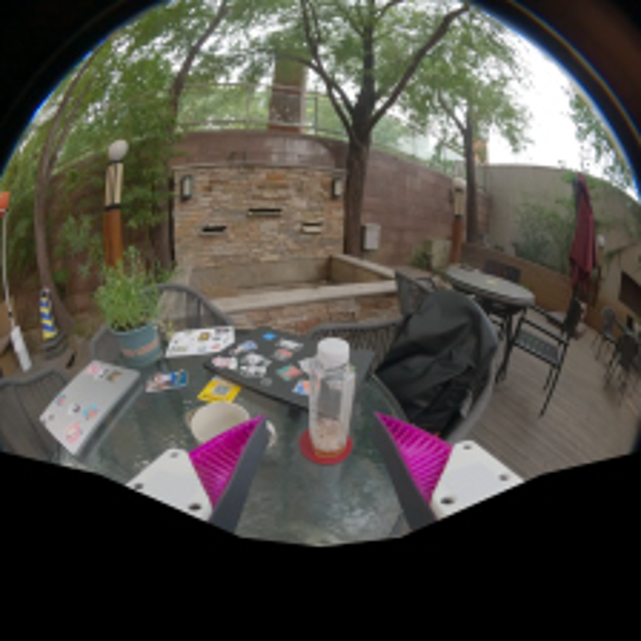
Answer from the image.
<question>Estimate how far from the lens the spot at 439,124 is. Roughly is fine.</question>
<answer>From the lens, the spot at 439,124 is about 3.5 m away.</answer>
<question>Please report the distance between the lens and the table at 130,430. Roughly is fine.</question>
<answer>The camera is separated from the table at 130,430 by 0.3 m.</answer>
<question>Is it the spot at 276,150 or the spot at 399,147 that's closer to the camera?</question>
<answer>Of the spot at 276,150 and the spot at 399,147, the one in front from the camera's view is the spot at 276,150.</answer>
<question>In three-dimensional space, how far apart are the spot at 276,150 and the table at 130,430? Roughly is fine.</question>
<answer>distance from the spot at 276,150 to the table at 130,430 is roughly 3.6 m</answer>
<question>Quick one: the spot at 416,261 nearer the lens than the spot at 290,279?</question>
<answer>No.</answer>
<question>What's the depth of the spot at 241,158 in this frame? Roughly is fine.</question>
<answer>The spot at 241,158 is at a depth of 2.7 m.</answer>
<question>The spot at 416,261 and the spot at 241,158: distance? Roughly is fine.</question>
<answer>A string stretched from the spot at 416,261 to the spot at 241,158 would measure 3.5 m.</answer>
